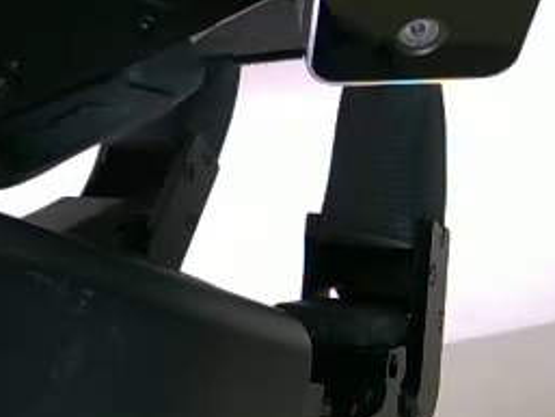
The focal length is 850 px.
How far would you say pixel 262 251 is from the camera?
0.436m

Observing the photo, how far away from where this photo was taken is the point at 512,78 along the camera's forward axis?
0.315 meters

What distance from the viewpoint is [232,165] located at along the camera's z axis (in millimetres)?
337

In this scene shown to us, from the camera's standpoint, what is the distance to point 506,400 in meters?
1.042

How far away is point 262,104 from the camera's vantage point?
292mm

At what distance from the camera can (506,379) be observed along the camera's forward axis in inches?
41.17

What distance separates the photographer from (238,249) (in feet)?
1.405

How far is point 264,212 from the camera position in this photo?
0.389 m

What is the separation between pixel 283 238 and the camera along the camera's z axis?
0.426m
